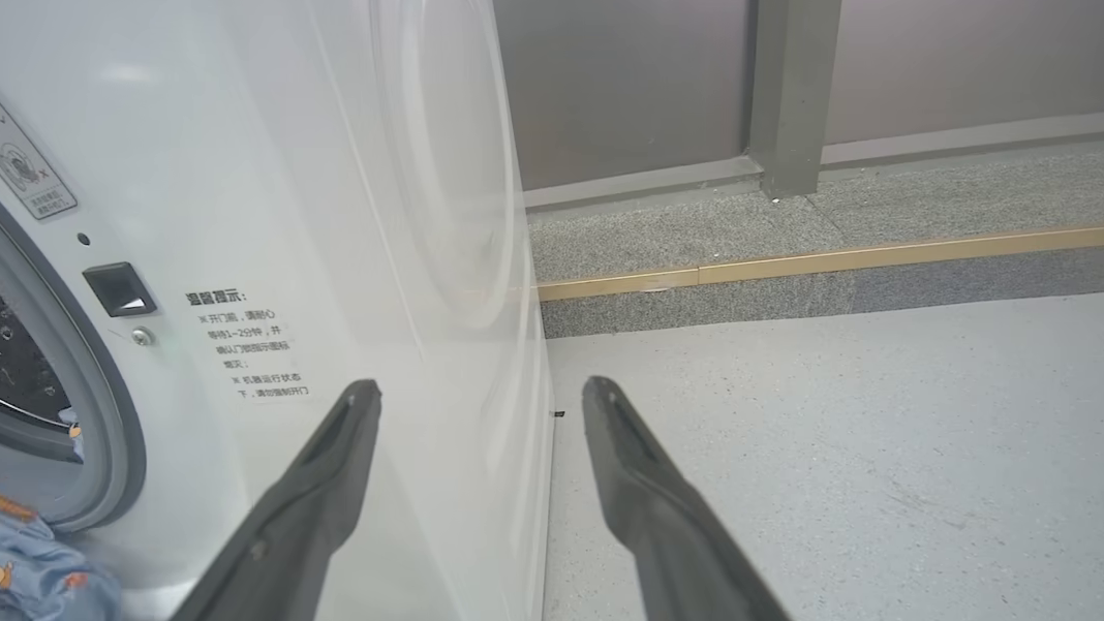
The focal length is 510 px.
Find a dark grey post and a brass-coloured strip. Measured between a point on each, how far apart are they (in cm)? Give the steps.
Dark grey post: at (791, 64), depth ≈ 82.6 cm
Brass-coloured strip: at (858, 256), depth ≈ 78.6 cm
Offset across the image ≈ 33.3 cm
Depth offset = 82.6 − 78.6 = 4.0 cm
Distance = √(offset across the image² + depth offset²) = √(33.3² + 4.0²) = 33.5 cm
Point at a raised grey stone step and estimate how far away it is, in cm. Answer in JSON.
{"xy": [702, 222], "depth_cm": 95.3}
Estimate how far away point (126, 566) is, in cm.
34.3
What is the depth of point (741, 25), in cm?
87.0
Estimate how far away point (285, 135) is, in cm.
15.2
